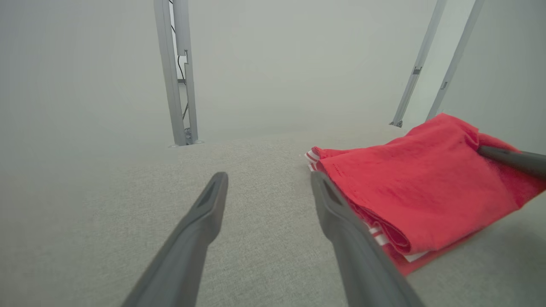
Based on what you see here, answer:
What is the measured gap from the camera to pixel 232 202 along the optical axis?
9.14 inches

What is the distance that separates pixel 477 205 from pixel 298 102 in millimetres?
616

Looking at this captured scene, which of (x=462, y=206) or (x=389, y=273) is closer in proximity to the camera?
(x=389, y=273)

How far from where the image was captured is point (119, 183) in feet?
0.835

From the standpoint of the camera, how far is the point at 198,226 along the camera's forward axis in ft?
0.227

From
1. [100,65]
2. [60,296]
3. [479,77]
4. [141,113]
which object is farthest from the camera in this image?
[479,77]

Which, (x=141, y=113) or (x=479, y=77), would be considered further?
(x=479, y=77)

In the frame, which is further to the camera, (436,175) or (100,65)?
(100,65)

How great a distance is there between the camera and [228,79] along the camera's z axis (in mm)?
612

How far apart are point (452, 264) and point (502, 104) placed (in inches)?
36.00

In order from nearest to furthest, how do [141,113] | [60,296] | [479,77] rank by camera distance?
[60,296]
[141,113]
[479,77]

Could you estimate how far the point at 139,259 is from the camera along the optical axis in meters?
0.168

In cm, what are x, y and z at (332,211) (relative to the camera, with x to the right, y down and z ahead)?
(2.3, 1.9, 8.0)

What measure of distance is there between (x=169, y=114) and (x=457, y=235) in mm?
636

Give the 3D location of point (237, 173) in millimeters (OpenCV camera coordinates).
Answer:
(-48, 16, 285)

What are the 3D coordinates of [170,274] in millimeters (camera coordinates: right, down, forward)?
(-27, 30, 54)

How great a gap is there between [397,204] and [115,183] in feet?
1.078

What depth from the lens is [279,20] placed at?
0.595 meters

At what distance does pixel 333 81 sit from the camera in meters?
0.773

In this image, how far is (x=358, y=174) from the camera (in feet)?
0.828

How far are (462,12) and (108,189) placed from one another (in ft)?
3.968

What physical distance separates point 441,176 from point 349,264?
229 millimetres

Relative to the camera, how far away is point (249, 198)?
24.0 centimetres
